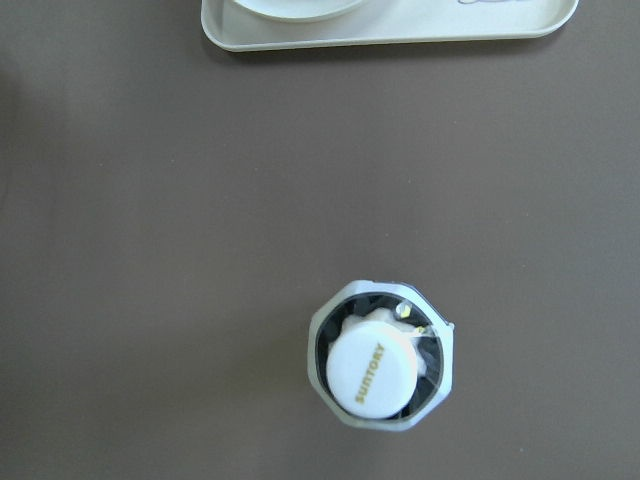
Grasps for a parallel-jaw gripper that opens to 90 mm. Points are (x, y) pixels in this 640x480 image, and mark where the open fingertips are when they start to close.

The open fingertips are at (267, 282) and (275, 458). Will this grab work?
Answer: No

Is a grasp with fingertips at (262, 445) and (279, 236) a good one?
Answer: No

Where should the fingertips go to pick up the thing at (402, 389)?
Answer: [[282, 364], [473, 342]]

